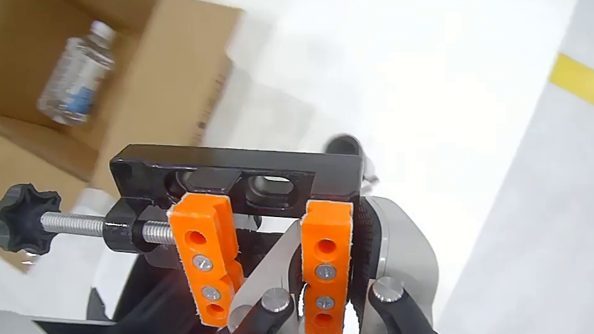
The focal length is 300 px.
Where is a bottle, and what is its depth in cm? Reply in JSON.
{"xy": [84, 64], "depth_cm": 48.2}
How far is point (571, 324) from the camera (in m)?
0.963
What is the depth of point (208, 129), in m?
0.487
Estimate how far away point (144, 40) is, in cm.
32.7
